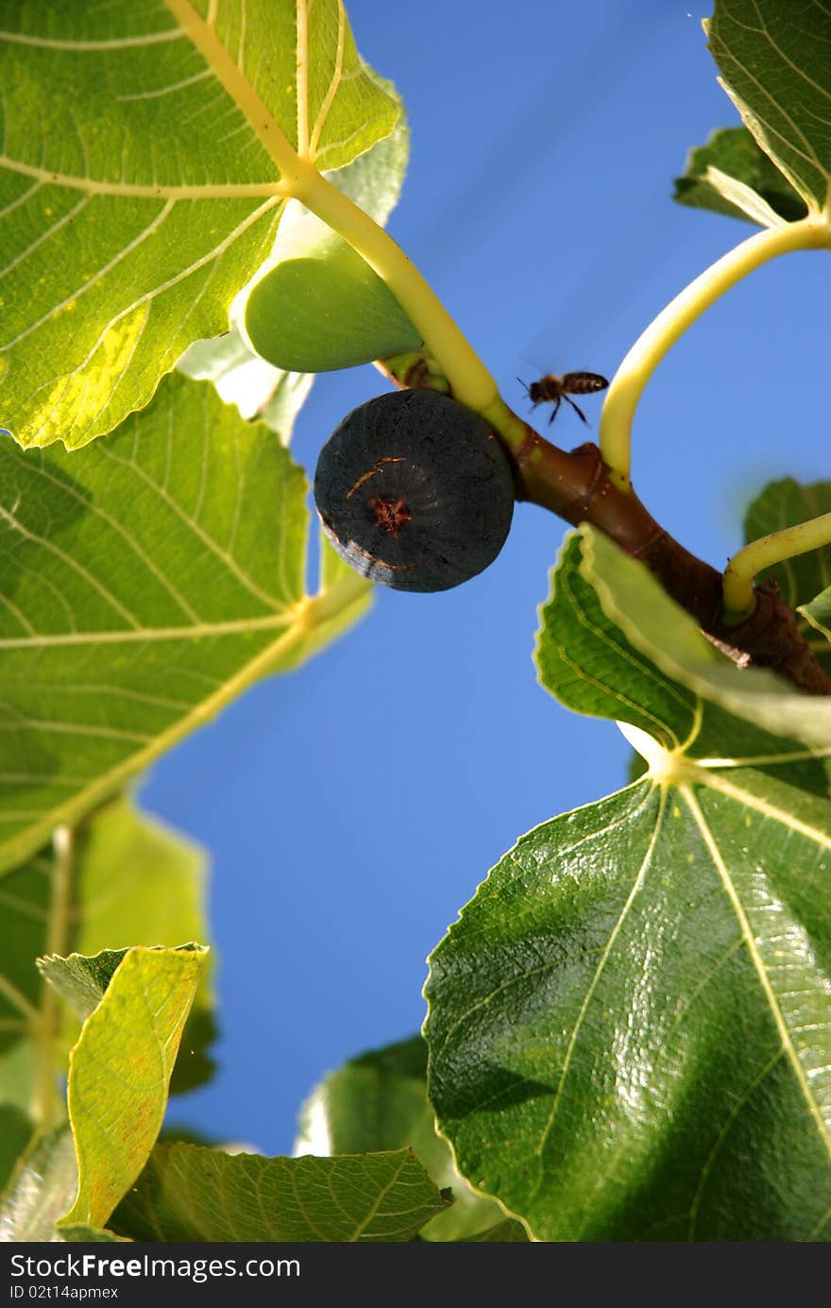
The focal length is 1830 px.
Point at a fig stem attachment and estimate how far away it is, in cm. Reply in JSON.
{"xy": [400, 285], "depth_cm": 34.2}
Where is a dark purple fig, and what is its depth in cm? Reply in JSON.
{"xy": [414, 492], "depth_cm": 34.0}
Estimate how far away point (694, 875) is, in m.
0.355
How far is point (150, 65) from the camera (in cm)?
32.9
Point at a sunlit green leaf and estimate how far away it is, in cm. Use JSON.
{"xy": [278, 1197], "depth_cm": 37.4}
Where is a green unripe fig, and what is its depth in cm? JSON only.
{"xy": [322, 306], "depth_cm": 34.5}
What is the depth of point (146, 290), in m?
0.349
